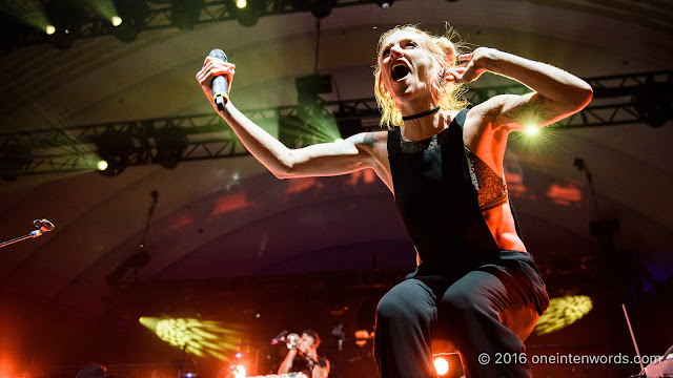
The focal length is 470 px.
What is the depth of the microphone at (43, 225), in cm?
382.6
